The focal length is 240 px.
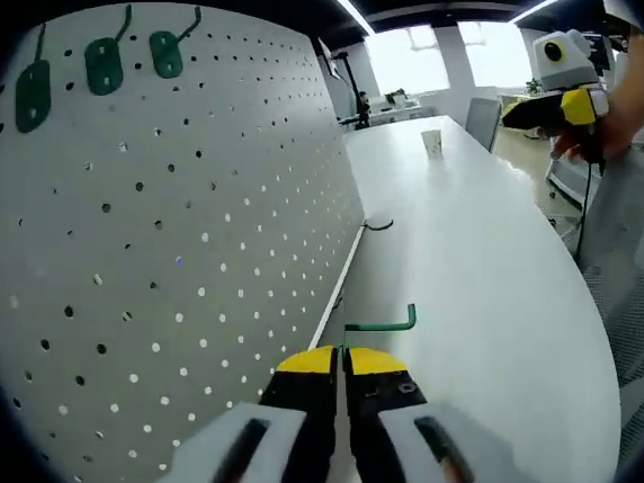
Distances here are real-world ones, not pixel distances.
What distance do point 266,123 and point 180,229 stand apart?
13.5 cm

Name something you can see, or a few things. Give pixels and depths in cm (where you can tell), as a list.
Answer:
- white perforated pegboard panel [176,242]: 12.5 cm
- long white desk [480,298]: 22.6 cm
- thin green wire hook [379,327]

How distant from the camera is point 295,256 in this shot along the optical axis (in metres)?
0.243

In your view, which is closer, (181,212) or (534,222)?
(181,212)

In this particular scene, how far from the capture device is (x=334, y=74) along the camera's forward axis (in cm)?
162.3

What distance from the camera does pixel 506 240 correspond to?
0.915 feet

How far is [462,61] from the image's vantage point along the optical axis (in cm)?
339.7

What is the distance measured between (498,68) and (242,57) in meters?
5.913

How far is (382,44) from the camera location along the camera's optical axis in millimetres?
3978

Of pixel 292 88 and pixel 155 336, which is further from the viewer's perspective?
pixel 292 88

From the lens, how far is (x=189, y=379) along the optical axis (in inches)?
4.65

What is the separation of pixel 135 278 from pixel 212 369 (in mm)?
82

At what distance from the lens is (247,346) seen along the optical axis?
0.558ft

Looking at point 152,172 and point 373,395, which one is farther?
point 152,172

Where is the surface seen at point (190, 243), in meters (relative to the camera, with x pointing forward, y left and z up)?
(0.136, 0.084, -0.002)

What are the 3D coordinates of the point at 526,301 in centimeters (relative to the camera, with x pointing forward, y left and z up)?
(19.0, -23.0, -7.1)

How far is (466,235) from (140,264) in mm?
395

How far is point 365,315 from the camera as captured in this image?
27.5cm
